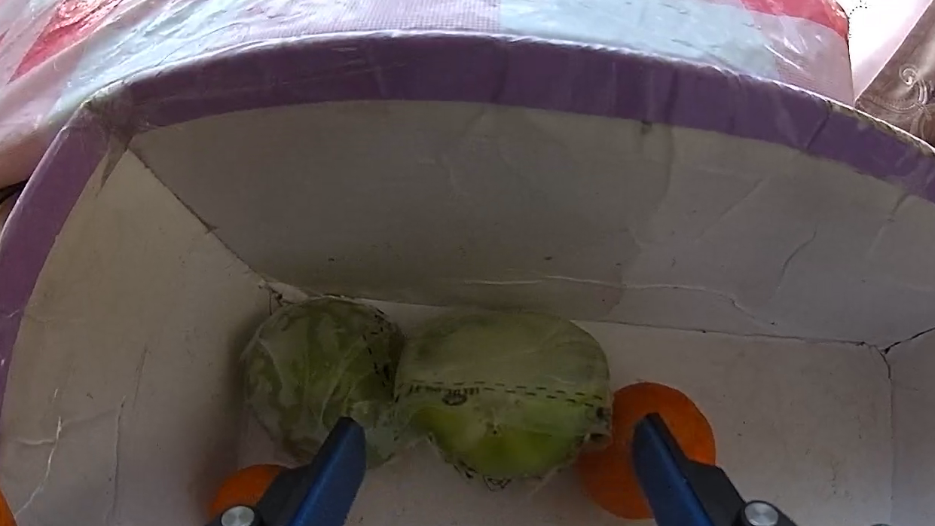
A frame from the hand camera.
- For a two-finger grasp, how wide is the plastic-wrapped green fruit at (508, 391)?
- Around 2.3 inches, I'd say.
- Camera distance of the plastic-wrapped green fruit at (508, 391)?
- Depth: 4.7 inches.
